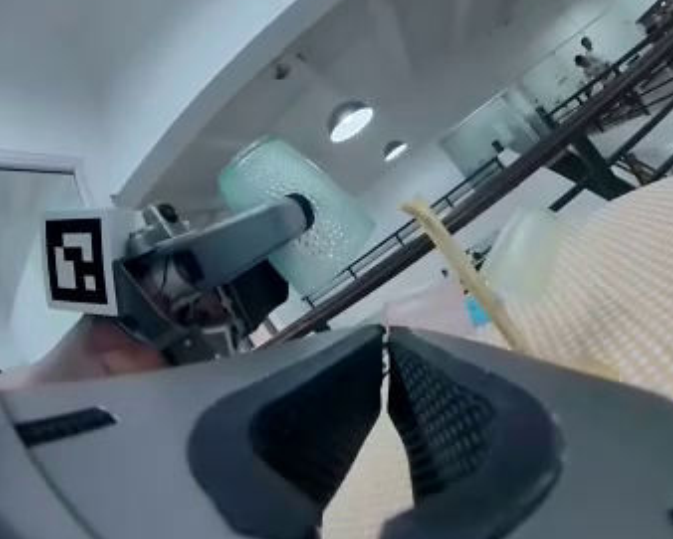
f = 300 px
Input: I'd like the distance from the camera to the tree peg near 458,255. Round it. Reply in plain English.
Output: The depth is 33 centimetres.
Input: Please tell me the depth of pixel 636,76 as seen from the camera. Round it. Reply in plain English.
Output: Roughly 66 centimetres.
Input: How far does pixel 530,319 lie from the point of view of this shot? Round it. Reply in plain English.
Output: About 55 centimetres.
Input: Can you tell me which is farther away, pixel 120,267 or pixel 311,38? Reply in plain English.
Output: Pixel 311,38, it's more distant.
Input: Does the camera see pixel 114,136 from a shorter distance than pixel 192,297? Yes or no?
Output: no
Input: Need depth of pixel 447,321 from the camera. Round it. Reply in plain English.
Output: 33 centimetres or so.
